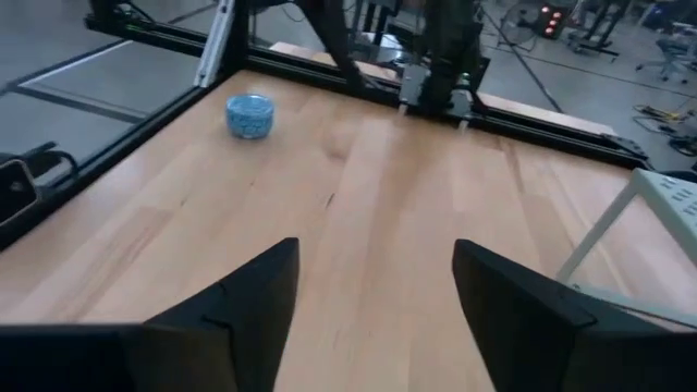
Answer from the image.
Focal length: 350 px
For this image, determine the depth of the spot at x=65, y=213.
approx. 31.6 centimetres

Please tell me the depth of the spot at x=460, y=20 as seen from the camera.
approx. 51.0 centimetres

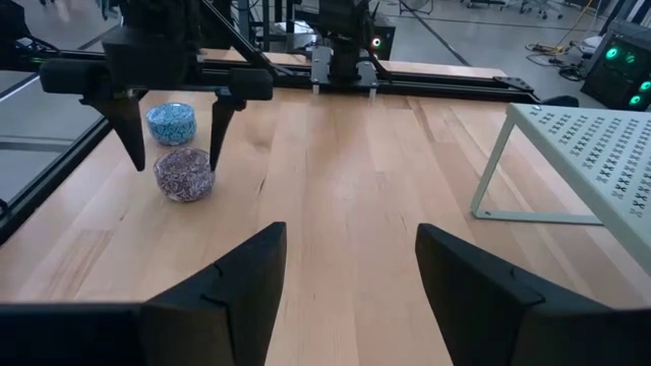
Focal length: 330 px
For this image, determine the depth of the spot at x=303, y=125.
approx. 52.2 centimetres

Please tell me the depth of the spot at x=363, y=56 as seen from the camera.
approx. 63.2 centimetres

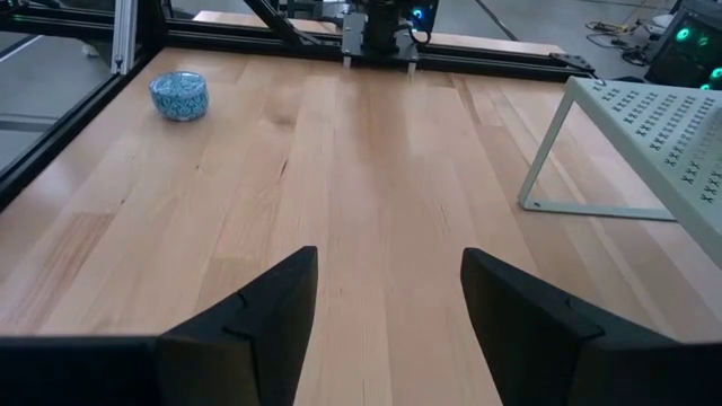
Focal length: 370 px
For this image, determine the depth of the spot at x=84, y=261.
approx. 28.6 centimetres

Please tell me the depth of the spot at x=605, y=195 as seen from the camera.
approx. 41.4 centimetres

